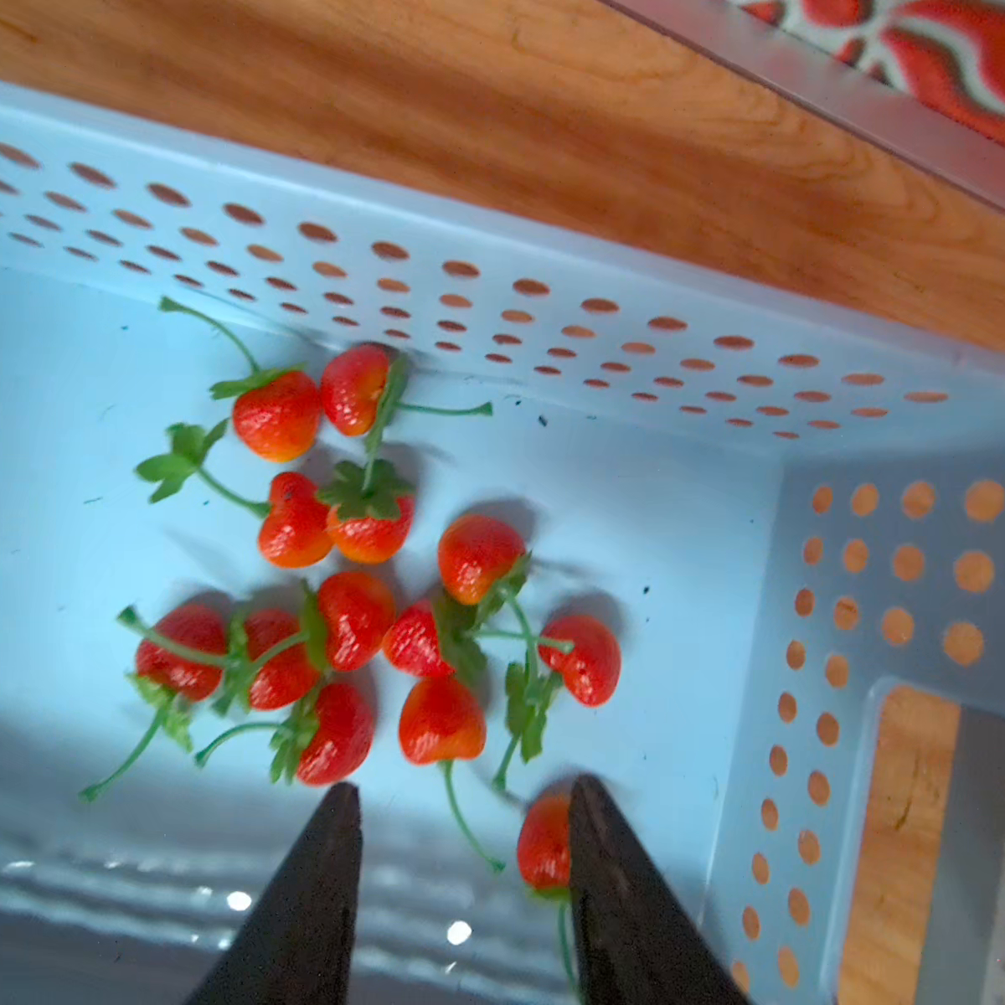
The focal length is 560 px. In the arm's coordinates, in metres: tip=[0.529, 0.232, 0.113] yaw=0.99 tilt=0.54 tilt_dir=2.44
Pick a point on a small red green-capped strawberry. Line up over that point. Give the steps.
Small red green-capped strawberry: at (443, 717)
Where the gripper would land: (457, 705)
Offset right in the image ≈ -0.004 m
Offset up in the image ≈ -0.003 m
Image right, in the arm's axes = (cos(yaw), sin(yaw)) = (cos(0.99), sin(0.99)) = (0.549, 0.836)
Image up, in the arm's axes = (-sin(yaw), cos(yaw)) = (-0.836, 0.549)
Move = offset right × image right + offset up × image up = -0.004 × (0.549, 0.836) + (-0.003) × (-0.836, 0.549) = (0.000, -0.005) m
Target = tip + move = (0.529, 0.232) + (0.000, -0.005) = (0.529, 0.227) m
Distance to move = √(0.000² + (-0.005)²) = 0.005 m
Already lined up (within 0.02 m)? 0.005 < 0.02, so yes
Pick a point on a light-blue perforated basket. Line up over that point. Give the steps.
Light-blue perforated basket: at (811, 490)
Where the gripper would land: (457, 705)
Offset right in the image ≈ 0.110 m
Offset up in the image ≈ 0.059 m
Image right, in the arm's axes = (cos(yaw), sin(yaw)) = (cos(0.99), sin(0.99)) = (0.549, 0.836)
Image up, in the arm's axes = (-sin(yaw), cos(yaw)) = (-0.836, 0.549)
Move = offset right × image right + offset up × image up = 0.110 × (0.549, 0.836) + 0.059 × (-0.836, 0.549) = (0.011, 0.124) m
Target = tip + move = (0.529, 0.232) + (0.011, 0.124) = (0.540, 0.356) m
Distance to move = √(0.011² + 0.124²) = 0.124 m
Already lined up (within 0.02 m)? 0.124 ≥ 0.02, so no
